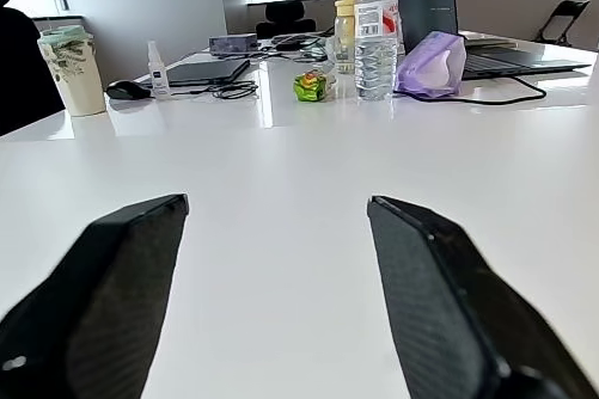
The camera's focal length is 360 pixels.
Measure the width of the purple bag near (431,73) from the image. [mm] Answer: 99 mm.
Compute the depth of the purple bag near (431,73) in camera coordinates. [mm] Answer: 575 mm.
